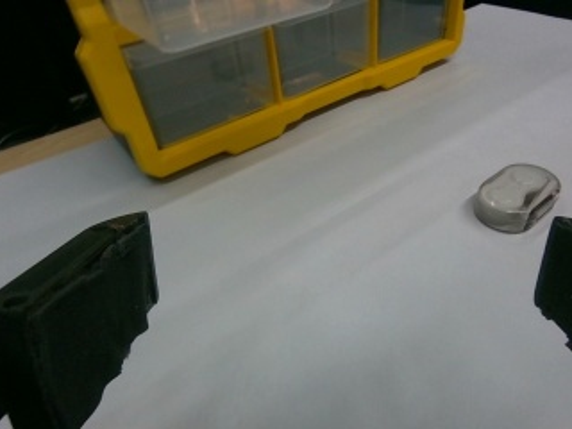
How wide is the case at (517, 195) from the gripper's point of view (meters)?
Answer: The width of the case at (517, 195) is 0.043 meters.
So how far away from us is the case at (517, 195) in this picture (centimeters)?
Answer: From the lens, the case at (517, 195) is about 26.1 centimeters away.
